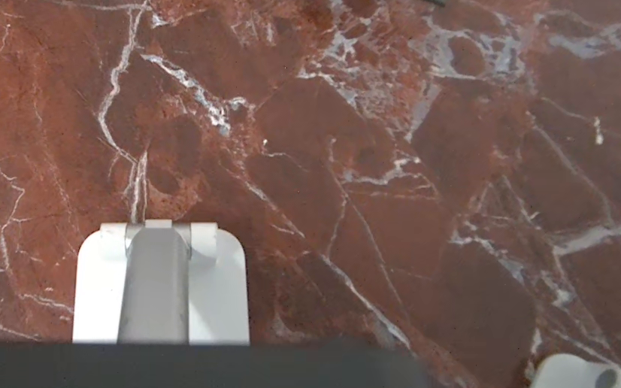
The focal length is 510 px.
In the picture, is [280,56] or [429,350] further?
[280,56]

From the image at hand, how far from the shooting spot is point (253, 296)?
210mm

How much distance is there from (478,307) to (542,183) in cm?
5.9

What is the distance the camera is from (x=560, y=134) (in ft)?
0.849

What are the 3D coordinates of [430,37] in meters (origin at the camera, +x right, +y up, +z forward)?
(0.053, 0.071, 0.260)

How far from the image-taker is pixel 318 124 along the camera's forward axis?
0.236m

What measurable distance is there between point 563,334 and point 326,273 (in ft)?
0.287

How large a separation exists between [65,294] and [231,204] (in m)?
0.077

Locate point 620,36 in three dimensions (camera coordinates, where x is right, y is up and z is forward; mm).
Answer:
(136, 71, 281)

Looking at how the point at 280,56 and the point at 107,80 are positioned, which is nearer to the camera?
the point at 107,80

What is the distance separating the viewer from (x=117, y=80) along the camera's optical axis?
8.64 inches

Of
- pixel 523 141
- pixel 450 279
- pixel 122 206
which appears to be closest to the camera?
pixel 122 206

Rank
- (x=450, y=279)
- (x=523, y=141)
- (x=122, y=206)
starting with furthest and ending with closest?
(x=523, y=141), (x=450, y=279), (x=122, y=206)

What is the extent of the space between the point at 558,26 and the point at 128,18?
20.4 cm

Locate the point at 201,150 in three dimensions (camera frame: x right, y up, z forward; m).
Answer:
(-0.048, 0.018, 0.221)

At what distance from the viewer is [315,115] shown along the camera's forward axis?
9.33 inches

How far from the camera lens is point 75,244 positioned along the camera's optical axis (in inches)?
7.78

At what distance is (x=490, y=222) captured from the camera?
0.241 meters

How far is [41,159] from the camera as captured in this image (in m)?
0.202

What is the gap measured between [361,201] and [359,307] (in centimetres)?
4.0

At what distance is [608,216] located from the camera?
0.253 metres

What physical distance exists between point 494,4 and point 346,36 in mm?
73

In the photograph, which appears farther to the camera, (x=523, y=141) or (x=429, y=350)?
(x=523, y=141)
